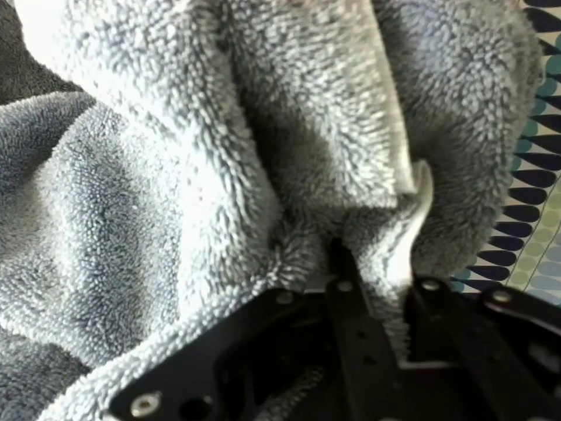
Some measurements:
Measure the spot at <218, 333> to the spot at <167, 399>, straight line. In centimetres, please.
2.3

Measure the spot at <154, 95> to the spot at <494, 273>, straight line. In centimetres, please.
44.9

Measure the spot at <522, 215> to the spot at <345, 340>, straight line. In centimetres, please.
39.7

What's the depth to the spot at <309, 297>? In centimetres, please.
12.9

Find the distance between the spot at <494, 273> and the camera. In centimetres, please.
45.9

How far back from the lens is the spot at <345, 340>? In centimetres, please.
9.5

